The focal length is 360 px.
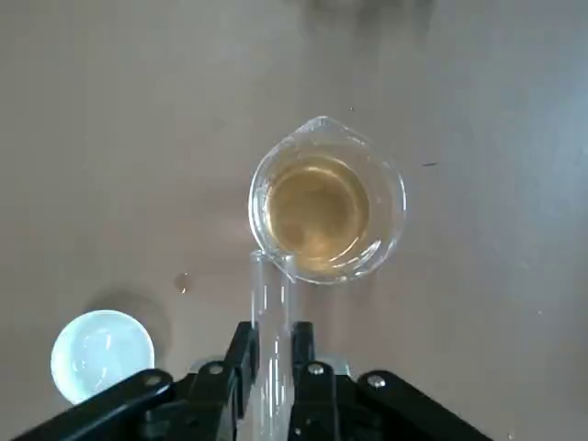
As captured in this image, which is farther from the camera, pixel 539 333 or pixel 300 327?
pixel 539 333

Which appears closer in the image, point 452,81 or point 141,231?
point 141,231

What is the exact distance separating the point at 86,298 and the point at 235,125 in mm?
167

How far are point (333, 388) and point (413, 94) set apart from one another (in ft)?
0.813

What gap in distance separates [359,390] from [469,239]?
0.709 feet

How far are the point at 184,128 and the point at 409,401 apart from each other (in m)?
0.238

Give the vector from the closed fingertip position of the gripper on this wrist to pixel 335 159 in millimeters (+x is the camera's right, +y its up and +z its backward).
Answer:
(32, 89, -53)

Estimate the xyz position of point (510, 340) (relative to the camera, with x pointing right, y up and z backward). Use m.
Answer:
(0.171, -0.092, -0.282)

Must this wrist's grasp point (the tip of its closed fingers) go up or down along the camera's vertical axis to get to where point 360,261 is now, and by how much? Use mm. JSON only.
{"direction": "up", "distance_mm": 31}

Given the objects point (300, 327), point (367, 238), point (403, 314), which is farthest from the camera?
point (403, 314)

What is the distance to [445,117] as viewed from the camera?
0.281m

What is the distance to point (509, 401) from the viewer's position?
0.281 meters

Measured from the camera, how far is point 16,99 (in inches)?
10.13

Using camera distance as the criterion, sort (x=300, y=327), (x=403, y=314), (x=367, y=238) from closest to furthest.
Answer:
(x=300, y=327) → (x=367, y=238) → (x=403, y=314)

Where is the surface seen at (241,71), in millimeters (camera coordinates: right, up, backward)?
(-41, 117, -270)

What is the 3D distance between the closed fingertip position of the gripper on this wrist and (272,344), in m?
0.003

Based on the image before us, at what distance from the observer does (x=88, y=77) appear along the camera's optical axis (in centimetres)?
26.1

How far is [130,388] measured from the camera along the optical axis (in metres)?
0.099

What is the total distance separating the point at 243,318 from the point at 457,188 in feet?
0.637

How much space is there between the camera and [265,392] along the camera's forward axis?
0.510 feet

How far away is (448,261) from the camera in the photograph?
0.279m

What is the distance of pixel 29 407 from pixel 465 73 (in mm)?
414

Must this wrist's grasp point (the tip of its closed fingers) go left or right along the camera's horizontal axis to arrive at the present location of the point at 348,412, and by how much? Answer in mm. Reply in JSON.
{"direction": "right", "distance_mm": 22}

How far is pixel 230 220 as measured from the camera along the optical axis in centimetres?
26.6

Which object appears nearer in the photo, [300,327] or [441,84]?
[300,327]

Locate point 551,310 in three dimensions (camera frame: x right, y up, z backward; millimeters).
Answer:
(207, -68, -285)

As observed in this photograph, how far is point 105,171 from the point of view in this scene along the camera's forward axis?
26.1cm
